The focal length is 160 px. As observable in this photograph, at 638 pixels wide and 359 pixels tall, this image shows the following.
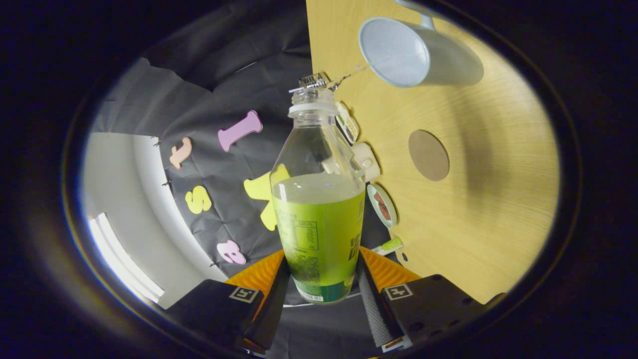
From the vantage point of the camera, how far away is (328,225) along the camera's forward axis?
0.291 feet

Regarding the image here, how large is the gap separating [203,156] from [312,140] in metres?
0.976

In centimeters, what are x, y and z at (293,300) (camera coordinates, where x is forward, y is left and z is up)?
(89.9, 23.8, -106.8)

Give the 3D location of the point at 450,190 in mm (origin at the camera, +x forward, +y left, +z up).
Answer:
(231, -239, -17)

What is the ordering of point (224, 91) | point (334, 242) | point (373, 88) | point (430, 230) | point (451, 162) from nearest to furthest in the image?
1. point (334, 242)
2. point (451, 162)
3. point (373, 88)
4. point (430, 230)
5. point (224, 91)

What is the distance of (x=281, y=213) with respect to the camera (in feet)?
0.310

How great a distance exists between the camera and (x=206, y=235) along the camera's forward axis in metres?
0.856

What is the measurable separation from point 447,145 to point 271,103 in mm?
808

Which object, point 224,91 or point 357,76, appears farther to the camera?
point 224,91

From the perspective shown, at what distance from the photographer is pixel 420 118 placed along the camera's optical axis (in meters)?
0.220

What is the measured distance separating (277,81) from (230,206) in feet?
2.797

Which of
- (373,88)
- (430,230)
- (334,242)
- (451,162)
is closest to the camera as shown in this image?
(334,242)

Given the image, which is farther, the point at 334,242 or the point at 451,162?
the point at 451,162

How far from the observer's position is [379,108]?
349 mm

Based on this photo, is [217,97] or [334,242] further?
[217,97]

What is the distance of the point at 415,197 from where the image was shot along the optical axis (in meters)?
0.421

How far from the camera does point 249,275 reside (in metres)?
0.086

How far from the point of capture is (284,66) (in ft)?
2.086

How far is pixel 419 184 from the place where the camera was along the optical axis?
0.365m

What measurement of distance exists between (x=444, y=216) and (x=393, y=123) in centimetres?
28.1

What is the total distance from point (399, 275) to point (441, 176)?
254mm

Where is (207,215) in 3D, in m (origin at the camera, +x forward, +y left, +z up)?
(0.823, 0.761, -0.244)

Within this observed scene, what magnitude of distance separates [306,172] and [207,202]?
1.025m
